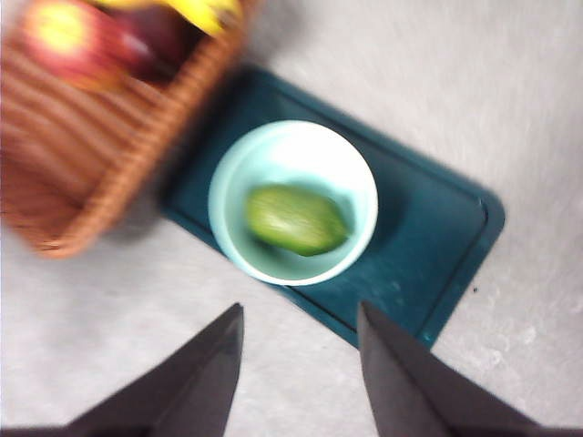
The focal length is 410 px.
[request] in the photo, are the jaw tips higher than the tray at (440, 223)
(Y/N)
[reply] N.
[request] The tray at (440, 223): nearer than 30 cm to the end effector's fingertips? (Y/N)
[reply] Y.
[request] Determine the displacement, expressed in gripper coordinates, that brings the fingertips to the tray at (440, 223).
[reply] 11.4 cm right, 5.3 cm down and 20.4 cm forward.
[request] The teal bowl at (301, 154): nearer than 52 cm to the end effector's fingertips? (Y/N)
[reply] Y.
